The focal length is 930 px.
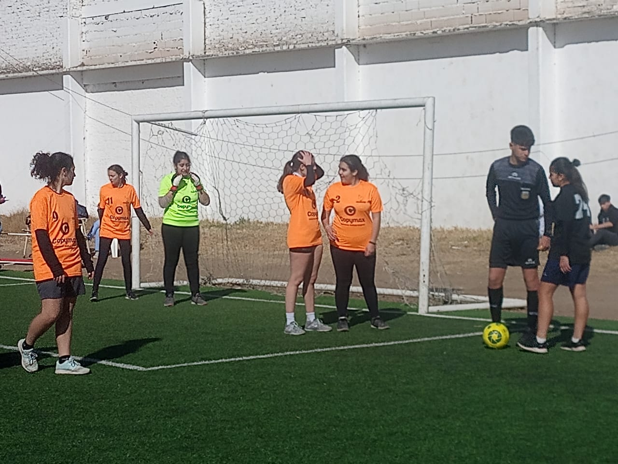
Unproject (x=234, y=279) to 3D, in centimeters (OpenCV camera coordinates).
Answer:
(-124, 79, 1548)

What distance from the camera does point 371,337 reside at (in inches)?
390

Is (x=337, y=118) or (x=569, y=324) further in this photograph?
(x=337, y=118)

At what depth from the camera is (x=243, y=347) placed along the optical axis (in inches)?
364

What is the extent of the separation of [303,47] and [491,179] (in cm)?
1463

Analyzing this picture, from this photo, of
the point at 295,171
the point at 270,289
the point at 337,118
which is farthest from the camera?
the point at 337,118

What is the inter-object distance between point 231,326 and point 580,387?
179 inches

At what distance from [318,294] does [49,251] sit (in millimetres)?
7232

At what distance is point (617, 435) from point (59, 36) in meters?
25.6

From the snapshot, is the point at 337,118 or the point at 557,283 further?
the point at 337,118

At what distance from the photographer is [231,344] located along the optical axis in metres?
9.44

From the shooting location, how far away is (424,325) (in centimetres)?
1081

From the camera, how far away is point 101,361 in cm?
852

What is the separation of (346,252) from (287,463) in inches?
195

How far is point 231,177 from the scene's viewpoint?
20.3 metres

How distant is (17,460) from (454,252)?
15.6 meters

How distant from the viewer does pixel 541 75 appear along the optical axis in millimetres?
20359

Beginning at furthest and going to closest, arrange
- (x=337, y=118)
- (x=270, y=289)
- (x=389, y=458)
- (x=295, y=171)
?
(x=337, y=118)
(x=270, y=289)
(x=295, y=171)
(x=389, y=458)

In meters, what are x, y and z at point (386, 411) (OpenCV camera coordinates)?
(0.55, 1.28, 6.62)

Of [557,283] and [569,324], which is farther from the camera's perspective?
[569,324]

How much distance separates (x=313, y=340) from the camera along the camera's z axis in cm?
971

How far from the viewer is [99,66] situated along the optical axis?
27.3 m

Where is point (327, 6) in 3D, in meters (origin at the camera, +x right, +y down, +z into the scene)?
(0.45, -5.62, 23.11)
